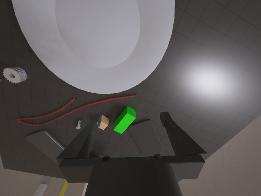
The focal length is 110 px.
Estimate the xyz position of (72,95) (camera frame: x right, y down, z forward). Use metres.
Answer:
(-0.147, -0.008, 0.275)

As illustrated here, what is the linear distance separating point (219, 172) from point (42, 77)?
2.462 metres

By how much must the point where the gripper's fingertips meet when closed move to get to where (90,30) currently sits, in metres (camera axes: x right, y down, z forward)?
(-0.077, -0.153, 0.065)

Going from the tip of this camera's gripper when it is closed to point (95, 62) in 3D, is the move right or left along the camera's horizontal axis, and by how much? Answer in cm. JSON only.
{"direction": "left", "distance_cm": 7.7}

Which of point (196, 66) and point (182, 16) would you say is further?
point (196, 66)

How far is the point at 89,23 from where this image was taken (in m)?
0.200

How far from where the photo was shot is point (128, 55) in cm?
22.8

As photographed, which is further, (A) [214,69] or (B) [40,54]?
(A) [214,69]

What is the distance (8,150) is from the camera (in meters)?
0.375

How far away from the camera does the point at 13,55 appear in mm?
228

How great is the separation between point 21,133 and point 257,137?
214.9cm

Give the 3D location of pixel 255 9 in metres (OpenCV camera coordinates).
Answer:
(0.229, -0.161, 0.197)

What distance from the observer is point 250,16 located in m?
0.201

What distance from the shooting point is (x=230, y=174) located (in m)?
1.702

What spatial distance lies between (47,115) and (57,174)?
320 millimetres

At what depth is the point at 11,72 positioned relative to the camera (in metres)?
0.228

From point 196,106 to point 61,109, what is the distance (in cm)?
36.7

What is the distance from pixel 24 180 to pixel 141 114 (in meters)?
2.550

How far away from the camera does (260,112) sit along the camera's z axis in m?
0.309

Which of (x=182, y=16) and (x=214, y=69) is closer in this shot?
(x=182, y=16)

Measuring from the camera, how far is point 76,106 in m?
0.291

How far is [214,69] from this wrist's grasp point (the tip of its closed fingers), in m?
0.239

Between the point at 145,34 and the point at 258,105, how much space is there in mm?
366

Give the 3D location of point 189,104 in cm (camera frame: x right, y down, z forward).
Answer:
(16.1, 1.8, 29.3)
